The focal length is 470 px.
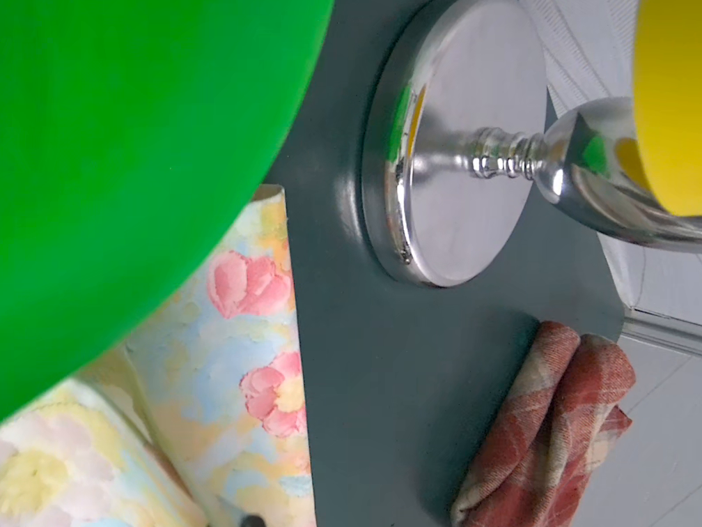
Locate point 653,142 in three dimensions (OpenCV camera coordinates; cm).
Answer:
(7.4, -2.8, 14.5)

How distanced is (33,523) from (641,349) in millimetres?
766

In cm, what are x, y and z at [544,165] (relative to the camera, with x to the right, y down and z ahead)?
(8.4, -4.1, 24.8)

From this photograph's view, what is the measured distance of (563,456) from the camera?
16.95 inches

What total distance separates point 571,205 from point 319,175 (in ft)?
0.377

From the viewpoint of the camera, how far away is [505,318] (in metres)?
0.411

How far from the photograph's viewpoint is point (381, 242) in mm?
251

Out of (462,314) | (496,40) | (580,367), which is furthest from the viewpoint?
(580,367)

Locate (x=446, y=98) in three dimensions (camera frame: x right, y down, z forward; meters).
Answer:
(0.041, -0.073, 0.244)

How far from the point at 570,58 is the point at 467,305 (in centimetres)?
15.8

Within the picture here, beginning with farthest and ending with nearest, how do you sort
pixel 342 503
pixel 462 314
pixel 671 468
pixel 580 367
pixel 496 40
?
pixel 671 468, pixel 580 367, pixel 462 314, pixel 342 503, pixel 496 40

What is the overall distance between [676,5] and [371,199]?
12.7cm

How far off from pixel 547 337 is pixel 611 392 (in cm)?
6.4

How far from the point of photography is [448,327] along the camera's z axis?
1.124ft

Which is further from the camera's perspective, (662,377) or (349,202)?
(662,377)

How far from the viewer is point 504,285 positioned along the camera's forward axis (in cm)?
39.6

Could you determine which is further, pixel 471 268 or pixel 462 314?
pixel 462 314

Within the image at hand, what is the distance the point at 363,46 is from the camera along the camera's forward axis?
221 mm

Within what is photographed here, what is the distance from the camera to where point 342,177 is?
228mm

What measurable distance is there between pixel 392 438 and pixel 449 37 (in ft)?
0.718

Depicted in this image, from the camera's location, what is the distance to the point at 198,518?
171 millimetres

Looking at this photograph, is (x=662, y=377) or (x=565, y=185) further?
(x=662, y=377)

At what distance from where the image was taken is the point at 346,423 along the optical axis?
0.274 metres
